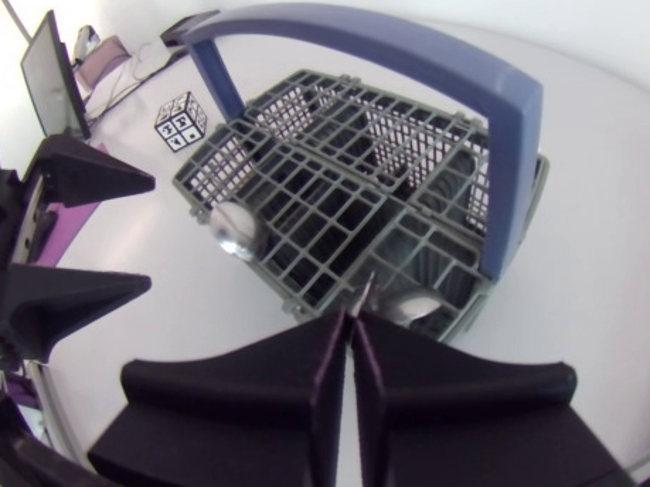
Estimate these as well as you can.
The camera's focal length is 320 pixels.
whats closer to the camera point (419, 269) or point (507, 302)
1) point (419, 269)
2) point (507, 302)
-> 1)
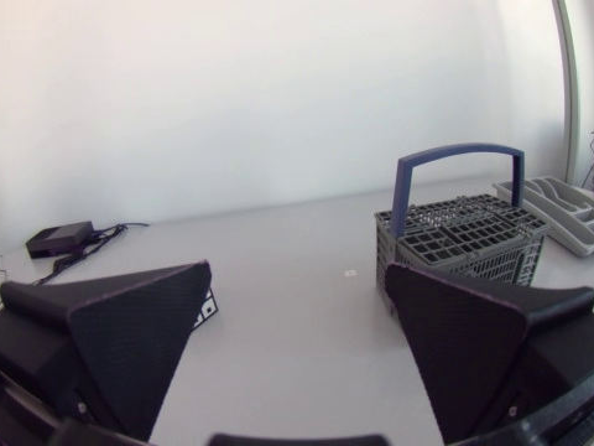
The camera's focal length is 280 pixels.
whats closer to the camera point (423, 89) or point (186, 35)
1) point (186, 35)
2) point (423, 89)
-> 1)
